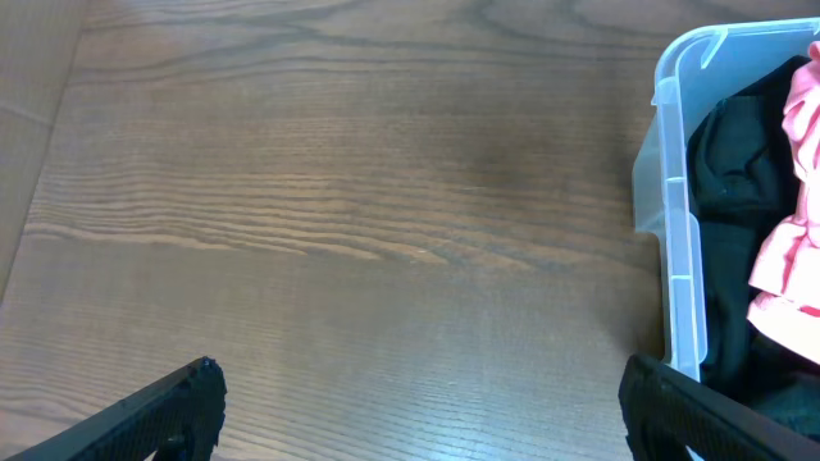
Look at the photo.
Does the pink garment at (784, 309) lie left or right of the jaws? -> right
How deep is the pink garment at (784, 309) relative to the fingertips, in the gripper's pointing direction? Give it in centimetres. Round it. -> 11 centimetres
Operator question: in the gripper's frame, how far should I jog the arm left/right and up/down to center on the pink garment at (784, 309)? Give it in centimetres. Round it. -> right 21 centimetres / down 7 centimetres
